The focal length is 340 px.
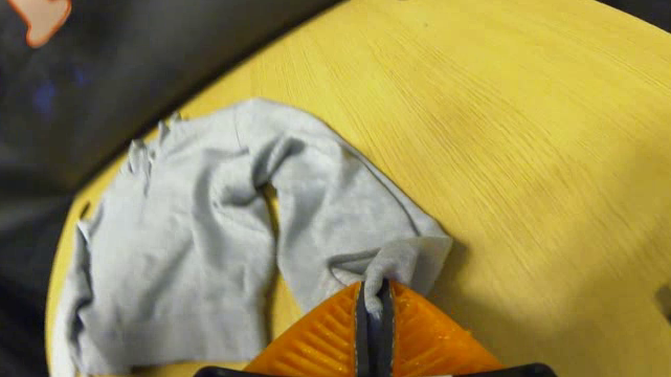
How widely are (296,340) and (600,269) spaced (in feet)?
0.542

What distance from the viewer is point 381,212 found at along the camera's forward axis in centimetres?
23.5

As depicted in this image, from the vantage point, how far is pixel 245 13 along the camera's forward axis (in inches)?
21.73

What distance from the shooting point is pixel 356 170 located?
0.867ft

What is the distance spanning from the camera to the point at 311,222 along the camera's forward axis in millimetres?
262

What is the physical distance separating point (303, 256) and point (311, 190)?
6.2cm

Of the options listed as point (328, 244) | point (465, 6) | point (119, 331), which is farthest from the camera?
point (465, 6)

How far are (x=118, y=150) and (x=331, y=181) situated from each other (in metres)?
0.684

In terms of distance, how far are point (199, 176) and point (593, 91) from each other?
0.386 meters

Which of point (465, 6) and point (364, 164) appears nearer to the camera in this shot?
point (364, 164)

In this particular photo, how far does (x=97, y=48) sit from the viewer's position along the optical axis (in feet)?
1.672

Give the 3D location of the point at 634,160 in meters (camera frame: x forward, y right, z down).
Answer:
(0.158, 0.198, -0.013)

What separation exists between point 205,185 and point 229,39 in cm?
42.0

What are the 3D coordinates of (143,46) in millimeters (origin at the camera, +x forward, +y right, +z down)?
(544, -398, -304)

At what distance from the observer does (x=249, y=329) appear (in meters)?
0.235

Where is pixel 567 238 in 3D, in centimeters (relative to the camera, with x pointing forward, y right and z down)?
(16.4, 13.6, 3.9)

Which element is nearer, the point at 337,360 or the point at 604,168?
the point at 337,360

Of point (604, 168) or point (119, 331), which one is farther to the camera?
point (119, 331)

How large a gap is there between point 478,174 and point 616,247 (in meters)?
0.112

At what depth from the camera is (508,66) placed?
25.8 cm

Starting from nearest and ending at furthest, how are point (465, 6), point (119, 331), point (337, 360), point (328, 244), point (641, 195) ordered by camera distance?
point (337, 360) → point (641, 195) → point (328, 244) → point (119, 331) → point (465, 6)

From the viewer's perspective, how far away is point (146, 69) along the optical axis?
58.0 cm

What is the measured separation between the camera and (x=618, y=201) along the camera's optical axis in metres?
0.155
